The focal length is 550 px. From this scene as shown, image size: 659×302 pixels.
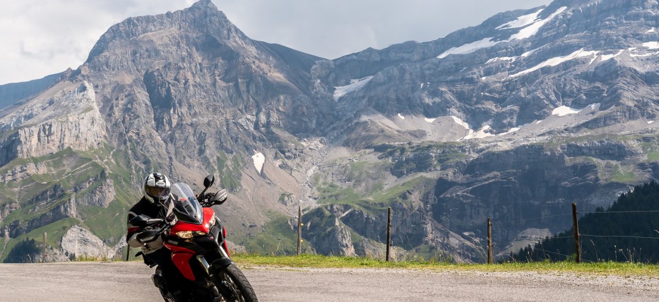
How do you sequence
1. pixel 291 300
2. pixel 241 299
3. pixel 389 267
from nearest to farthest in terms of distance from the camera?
1. pixel 241 299
2. pixel 291 300
3. pixel 389 267

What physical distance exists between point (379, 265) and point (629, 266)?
8754 millimetres

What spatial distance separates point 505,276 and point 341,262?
8.18 metres

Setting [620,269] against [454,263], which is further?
[454,263]

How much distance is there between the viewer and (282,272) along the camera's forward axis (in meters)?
19.5

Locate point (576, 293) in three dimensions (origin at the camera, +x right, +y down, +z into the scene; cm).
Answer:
(598, 345, 1324)

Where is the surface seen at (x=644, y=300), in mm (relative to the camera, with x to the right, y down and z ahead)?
(6954, 3304, 12086)

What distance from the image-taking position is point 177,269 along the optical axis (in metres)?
9.59

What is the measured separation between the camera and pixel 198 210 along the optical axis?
9.58 meters

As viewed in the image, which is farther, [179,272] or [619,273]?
[619,273]

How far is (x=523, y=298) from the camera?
1276cm

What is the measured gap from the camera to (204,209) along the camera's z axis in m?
9.98

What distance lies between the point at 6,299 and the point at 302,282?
7.89m

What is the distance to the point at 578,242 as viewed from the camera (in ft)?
67.6

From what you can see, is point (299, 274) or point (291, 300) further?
point (299, 274)

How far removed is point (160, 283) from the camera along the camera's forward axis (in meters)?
9.78

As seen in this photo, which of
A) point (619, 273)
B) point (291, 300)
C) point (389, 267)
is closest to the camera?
point (291, 300)

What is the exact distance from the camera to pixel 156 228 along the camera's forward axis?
9.33m

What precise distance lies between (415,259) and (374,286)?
359 inches

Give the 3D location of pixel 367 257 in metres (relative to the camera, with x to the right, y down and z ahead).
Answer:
(1.72, 4.80, 24.73)

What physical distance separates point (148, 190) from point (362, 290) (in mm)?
7168

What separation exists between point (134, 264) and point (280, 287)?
1097cm

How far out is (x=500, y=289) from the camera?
14.4m
